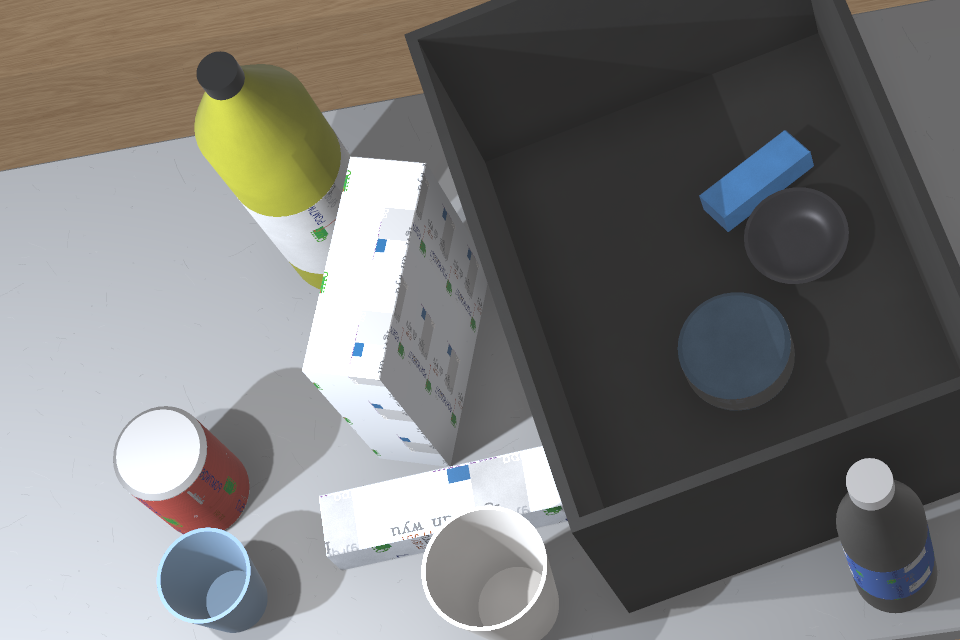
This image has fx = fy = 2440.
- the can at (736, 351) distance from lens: 1.82 metres
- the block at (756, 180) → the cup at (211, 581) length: 0.52 metres
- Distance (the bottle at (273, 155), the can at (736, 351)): 0.38 metres
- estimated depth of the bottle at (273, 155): 1.74 metres
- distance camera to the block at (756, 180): 1.87 metres
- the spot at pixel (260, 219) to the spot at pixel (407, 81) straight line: 1.24 metres
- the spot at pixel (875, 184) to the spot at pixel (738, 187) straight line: 0.11 metres
